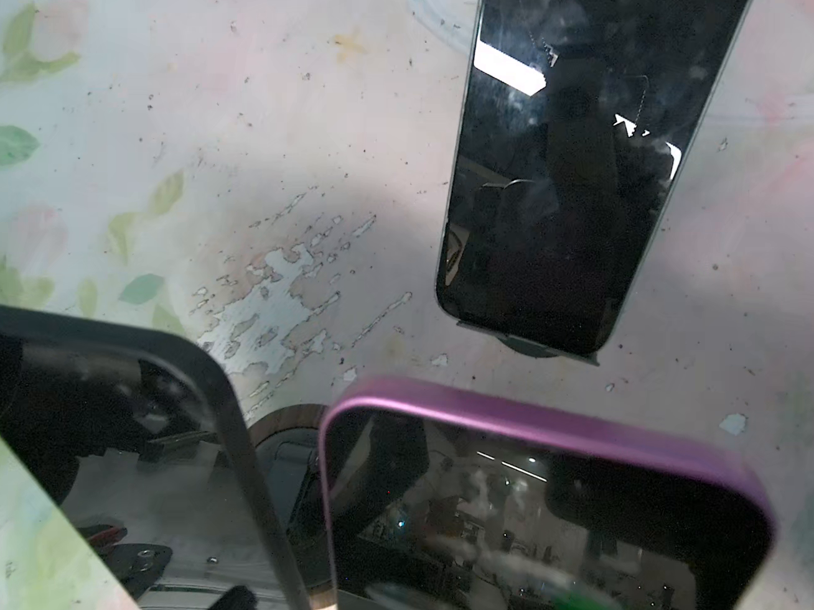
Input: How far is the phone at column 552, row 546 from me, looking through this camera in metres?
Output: The photo places the phone at column 552, row 546 at a depth of 0.07 metres.
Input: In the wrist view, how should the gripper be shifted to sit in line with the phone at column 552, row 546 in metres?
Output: Lining the jaws up with the phone at column 552, row 546 requires a translation of 0.02 metres right and 0.03 metres up.
